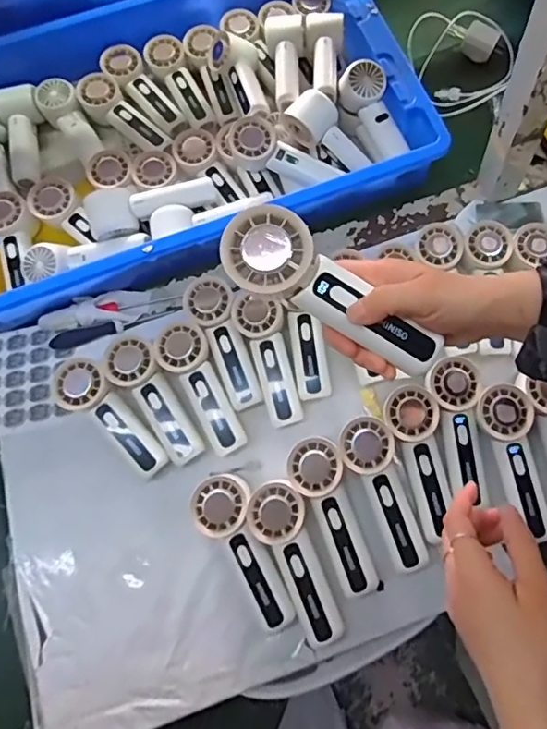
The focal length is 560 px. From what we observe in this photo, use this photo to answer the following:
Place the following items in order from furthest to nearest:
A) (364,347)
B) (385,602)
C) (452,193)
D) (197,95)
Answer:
(197,95)
(452,193)
(385,602)
(364,347)

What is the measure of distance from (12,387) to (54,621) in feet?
0.859

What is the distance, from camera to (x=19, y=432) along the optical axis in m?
0.731

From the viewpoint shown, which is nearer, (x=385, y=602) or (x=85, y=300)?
(x=385, y=602)

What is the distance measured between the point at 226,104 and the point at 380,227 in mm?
294

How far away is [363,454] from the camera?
61.4cm

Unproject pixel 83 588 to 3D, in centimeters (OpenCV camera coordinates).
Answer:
(-18.9, 21.8, 67.4)

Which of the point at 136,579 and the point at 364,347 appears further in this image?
the point at 136,579

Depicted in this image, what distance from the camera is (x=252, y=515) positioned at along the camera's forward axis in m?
0.615

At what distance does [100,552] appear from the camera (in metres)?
0.678

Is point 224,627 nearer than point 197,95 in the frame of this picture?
Yes

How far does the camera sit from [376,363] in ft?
1.234

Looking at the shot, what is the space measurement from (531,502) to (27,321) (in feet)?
2.050

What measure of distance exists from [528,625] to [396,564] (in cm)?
26.3

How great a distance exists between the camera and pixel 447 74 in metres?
0.792

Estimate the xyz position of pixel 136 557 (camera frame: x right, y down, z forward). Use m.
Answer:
(-0.136, 0.190, 0.669)

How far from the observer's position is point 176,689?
64.7cm

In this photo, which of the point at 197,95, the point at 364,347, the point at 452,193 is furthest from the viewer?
the point at 197,95

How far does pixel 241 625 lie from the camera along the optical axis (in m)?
0.636

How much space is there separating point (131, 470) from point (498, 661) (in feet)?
1.409

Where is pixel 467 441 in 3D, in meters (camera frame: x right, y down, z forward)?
(0.213, 0.076, 0.613)

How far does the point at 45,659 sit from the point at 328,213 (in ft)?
1.855

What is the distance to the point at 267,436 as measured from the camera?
26.74 inches
